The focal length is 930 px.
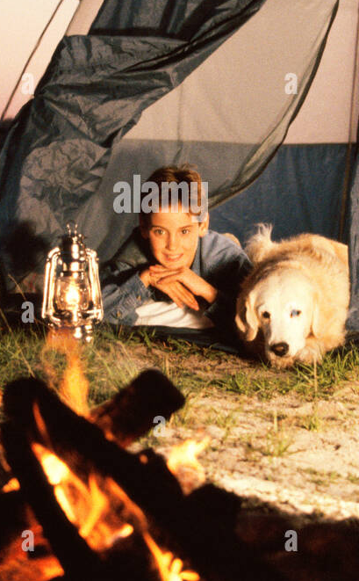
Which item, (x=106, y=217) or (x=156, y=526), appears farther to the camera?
(x=106, y=217)

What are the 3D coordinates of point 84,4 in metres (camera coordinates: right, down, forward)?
(-0.55, -1.64, 5.29)

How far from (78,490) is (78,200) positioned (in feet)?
10.5

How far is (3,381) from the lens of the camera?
13.6 feet

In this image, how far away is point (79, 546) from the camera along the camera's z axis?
1950mm

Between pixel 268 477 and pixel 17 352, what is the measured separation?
173 centimetres

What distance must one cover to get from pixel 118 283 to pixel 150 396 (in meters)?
2.86

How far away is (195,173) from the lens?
526 centimetres

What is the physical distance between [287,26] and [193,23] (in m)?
1.12

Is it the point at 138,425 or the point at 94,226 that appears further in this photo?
the point at 94,226

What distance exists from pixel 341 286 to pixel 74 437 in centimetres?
309

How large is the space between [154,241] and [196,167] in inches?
37.2

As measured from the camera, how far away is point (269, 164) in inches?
260

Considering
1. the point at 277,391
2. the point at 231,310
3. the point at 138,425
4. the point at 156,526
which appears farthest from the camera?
the point at 231,310

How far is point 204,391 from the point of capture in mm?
4233

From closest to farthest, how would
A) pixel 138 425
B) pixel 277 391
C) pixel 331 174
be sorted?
pixel 138 425 → pixel 277 391 → pixel 331 174

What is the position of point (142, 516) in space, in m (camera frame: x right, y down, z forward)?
(-0.08, 0.49, 2.06)

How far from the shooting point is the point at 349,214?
5.25m

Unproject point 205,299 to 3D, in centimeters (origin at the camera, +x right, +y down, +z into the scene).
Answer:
(15, 5, 523)

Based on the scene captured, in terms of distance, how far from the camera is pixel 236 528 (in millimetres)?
2480

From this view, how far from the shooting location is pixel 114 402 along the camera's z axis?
2495 mm

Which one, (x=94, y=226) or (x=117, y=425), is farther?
(x=94, y=226)

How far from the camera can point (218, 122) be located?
5.97 metres
